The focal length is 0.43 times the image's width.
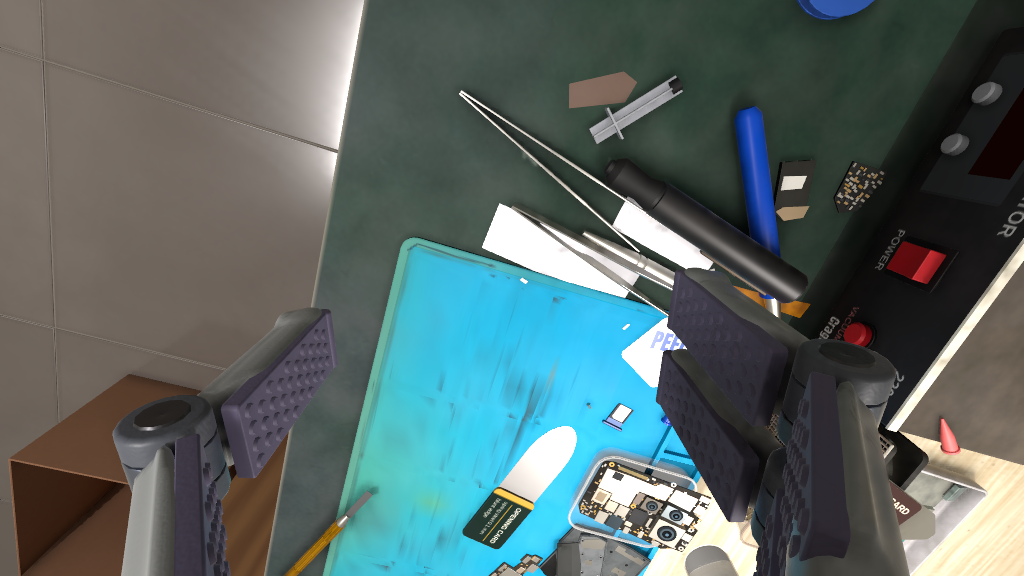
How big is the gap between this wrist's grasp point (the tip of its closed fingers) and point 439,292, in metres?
0.15

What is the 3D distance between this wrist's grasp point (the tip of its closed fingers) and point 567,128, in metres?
0.16

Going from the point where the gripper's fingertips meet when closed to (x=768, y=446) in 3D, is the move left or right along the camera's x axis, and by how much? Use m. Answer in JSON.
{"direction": "right", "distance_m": 0.059}

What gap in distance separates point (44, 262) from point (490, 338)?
1.29 m

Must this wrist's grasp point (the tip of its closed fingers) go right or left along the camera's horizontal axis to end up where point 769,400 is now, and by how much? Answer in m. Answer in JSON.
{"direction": "right", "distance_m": 0.054}

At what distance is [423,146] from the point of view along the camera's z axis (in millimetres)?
246

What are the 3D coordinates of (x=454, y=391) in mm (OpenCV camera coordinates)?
(-38, 68, 300)

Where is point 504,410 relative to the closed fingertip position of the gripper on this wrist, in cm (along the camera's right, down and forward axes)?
(-0.2, 6.4, 17.7)

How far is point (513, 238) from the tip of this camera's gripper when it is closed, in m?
0.14

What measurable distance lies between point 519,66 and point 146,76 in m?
1.03

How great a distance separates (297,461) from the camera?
32.0cm

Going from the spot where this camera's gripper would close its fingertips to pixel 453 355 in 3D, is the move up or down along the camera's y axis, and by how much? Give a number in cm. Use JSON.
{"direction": "down", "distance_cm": 2.5}

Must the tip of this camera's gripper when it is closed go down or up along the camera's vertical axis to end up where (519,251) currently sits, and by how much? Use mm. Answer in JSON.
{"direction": "up", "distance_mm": 39}

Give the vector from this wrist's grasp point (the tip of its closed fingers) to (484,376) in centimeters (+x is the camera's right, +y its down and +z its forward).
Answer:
(-1.5, 4.0, 16.7)

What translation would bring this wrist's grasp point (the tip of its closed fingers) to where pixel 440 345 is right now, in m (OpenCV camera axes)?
(-0.042, 0.018, 0.159)

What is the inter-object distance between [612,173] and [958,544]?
1.386 feet

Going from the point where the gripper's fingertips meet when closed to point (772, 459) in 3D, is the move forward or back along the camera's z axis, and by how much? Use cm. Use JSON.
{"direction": "back", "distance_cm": 3.5}

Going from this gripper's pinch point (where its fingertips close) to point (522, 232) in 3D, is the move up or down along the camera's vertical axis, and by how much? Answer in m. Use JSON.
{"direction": "up", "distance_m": 0.050}

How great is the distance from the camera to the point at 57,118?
0.93 m

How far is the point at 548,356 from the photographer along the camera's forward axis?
0.29 m
